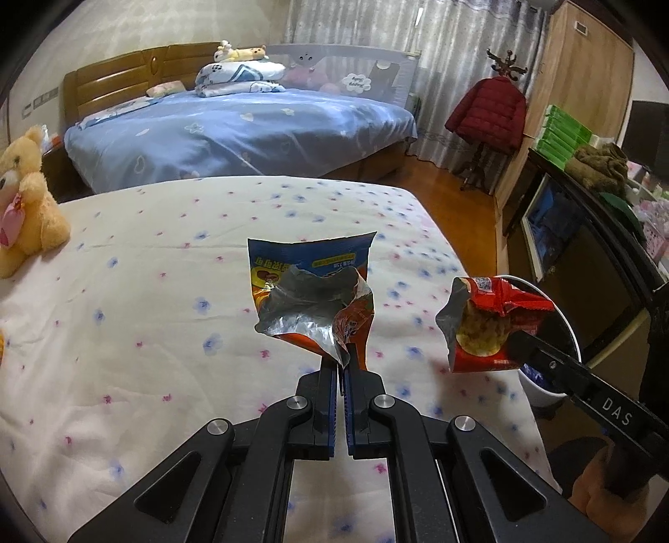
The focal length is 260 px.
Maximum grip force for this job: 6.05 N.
How far away does pixel (201,138) sit from the point where this was shot? Give it in inches.
The distance between the camera and pixel (201,138) comes out to 16.4 inches.
is the torn blue snack bag seen at (311,292) nearer to camera compared to pixel (426,327)
Return a boolean.
true
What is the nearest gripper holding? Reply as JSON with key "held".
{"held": "torn, empty-looking snack bag"}
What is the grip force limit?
6.05 N
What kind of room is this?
It is a bedroom with a blue-covered bed in the background.
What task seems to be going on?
Empty snack wrappers seem to be getting cleared off the bed into a bin.
In this image, which is closer: the red snack bag seen at (480,321) or the flowered bed seen at (146,313)?
Looking at the red snack bag seen at (480,321) and the flowered bed seen at (146,313), the camera sits closer to the red snack bag.
